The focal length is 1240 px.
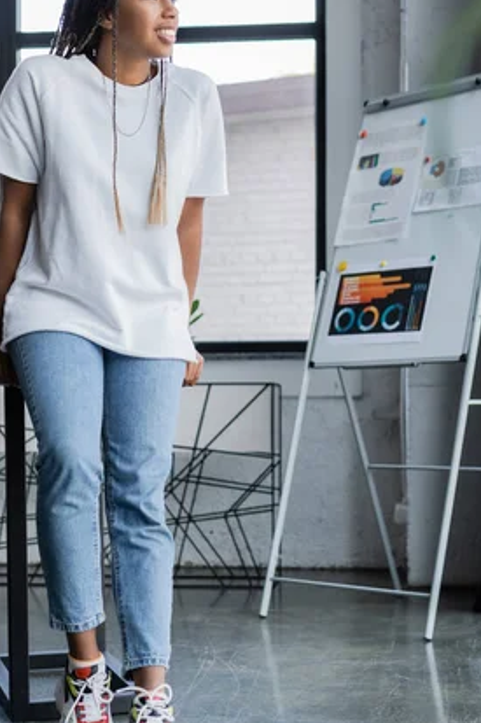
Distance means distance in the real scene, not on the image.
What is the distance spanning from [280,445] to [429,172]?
47.6 inches

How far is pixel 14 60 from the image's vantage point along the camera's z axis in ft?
15.5

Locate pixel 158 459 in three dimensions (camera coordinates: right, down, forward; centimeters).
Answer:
(-13, 16, 198)

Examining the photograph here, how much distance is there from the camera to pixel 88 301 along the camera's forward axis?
196cm

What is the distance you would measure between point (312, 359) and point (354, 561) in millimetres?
1125

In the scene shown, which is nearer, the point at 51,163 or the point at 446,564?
the point at 51,163

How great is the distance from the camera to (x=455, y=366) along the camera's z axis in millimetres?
3978

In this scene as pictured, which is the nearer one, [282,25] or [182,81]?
[182,81]

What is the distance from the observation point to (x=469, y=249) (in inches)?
133

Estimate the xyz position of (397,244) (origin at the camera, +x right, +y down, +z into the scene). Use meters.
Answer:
(0.45, -0.34, 3.58)

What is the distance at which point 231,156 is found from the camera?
469 centimetres

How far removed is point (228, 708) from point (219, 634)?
0.82 metres

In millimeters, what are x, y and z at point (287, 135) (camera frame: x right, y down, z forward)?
(176, -840, 4637)

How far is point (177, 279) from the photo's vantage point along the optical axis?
6.70 feet

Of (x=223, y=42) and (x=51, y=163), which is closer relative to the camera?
(x=51, y=163)

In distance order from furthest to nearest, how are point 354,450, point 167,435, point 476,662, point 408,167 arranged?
point 354,450, point 408,167, point 476,662, point 167,435

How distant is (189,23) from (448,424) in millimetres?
1863

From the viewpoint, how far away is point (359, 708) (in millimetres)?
2344

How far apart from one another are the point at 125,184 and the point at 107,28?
0.88 ft

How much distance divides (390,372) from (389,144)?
980 mm

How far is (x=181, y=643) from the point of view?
3.04 metres

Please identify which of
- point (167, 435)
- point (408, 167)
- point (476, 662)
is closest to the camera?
point (167, 435)

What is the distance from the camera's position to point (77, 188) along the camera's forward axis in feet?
6.56
